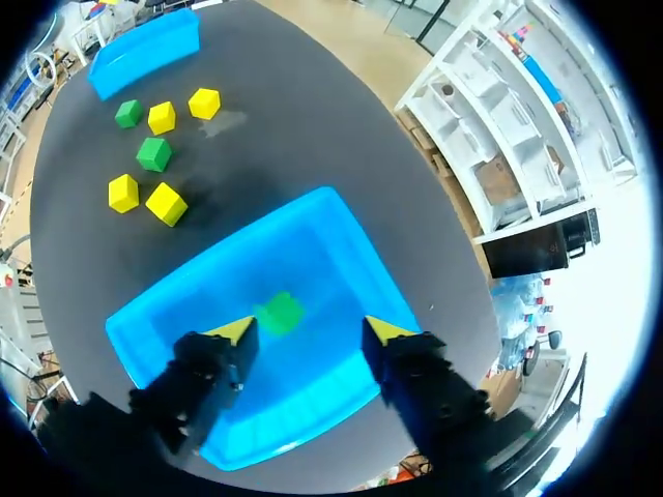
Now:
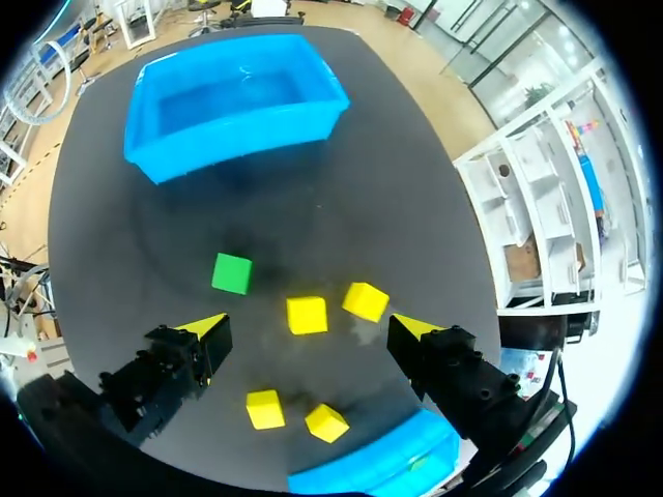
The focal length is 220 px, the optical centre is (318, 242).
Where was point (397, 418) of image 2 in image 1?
[258, 213]
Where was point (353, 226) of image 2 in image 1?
[211, 78]
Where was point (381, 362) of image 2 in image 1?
[226, 145]
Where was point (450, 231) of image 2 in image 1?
[301, 68]
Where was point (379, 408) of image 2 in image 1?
[230, 193]
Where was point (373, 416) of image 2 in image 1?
[224, 204]
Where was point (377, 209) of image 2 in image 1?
[230, 68]
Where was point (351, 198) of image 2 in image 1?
[213, 68]
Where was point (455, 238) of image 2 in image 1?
[308, 71]
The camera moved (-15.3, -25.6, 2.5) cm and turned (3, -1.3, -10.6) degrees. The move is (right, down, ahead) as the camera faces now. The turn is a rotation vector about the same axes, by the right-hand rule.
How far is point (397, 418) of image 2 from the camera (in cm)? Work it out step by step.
Match in image 1: (258, 213)
Lens distortion: too large to triangulate
Depth by eye ≈ 19.9 cm
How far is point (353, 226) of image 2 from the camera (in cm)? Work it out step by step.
Match in image 1: (211, 78)
Lens distortion: too large to triangulate
Depth by eye ≈ 23.6 cm
